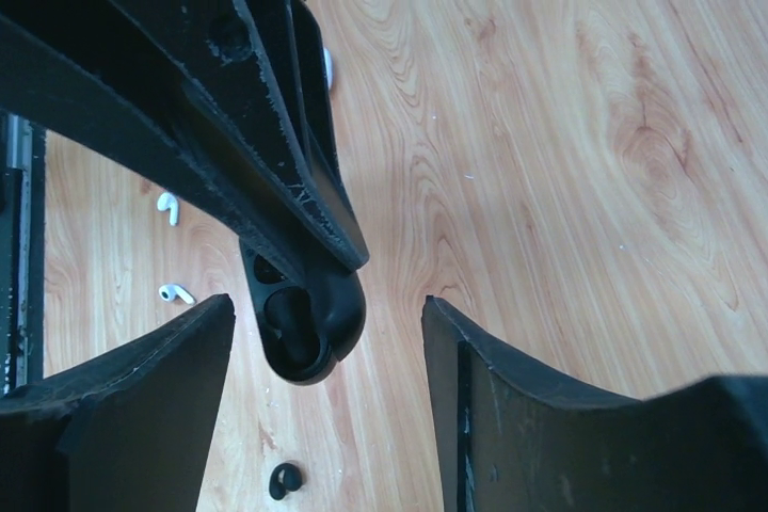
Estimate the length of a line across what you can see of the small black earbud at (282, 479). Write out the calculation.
Real size ≈ 2.7 cm
Opposite edges: (269, 488), (299, 470)
Apparent size = √((299 - 269)² + (488 - 470)²) = 35 px
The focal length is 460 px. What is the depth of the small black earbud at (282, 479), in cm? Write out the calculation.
Distance from the camera = focal length × real size / apparent size = 460 × 2.7 / 35 = 35.5 cm
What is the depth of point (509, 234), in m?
0.361
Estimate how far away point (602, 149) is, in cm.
36.4
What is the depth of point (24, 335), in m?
0.433
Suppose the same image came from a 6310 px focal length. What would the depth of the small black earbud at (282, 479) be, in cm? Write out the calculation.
Distance from the camera = focal length × real size / apparent size = 6310 × 2.7 / 35 = 486.8 cm
